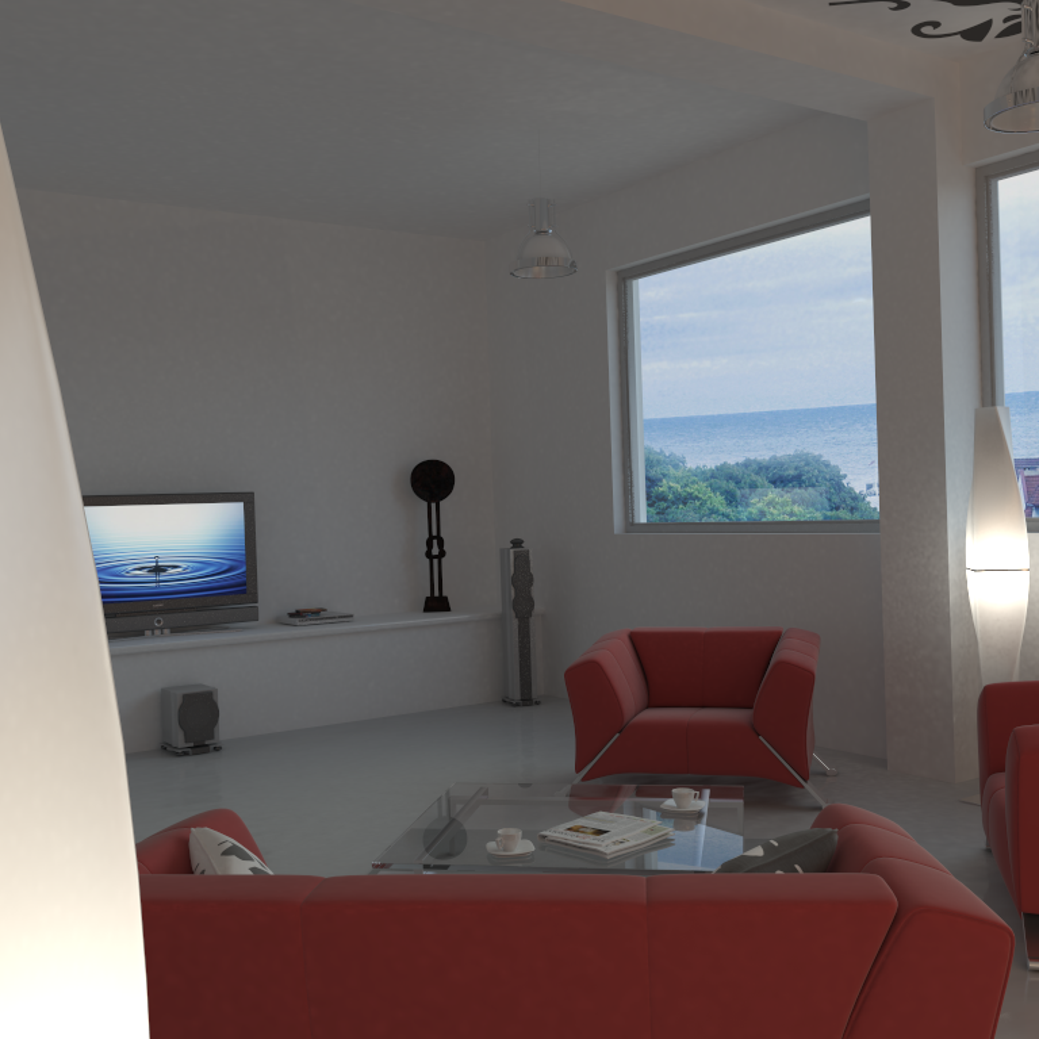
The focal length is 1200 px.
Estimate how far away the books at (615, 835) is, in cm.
399.3
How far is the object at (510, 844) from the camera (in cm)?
386.2
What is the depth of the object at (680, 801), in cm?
432.7
